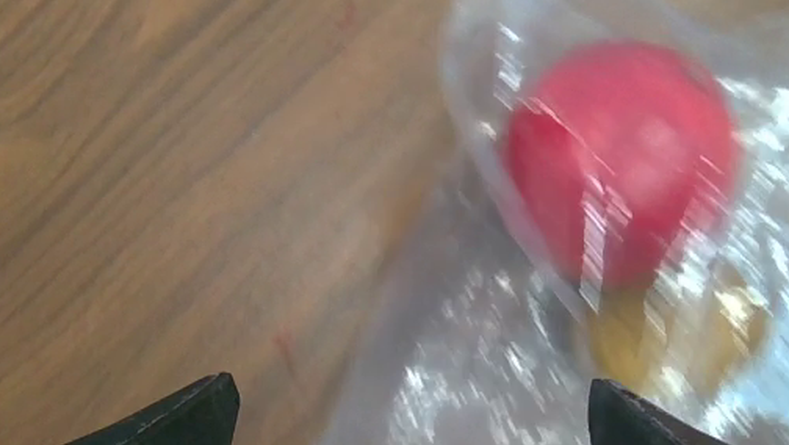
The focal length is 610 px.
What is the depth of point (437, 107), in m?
0.238
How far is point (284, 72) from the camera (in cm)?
23.9
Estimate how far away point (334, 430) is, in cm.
26.4
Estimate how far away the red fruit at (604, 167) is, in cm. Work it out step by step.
True size ≈ 6.3 cm
Edges: (527, 206), (725, 106)
Size in the image = sqrt((725 - 527)^2 + (206 - 106)^2) = 222 px
Distance = focal length * true size / size in the image = 610 * 6.3 / 222 = 17.3 cm
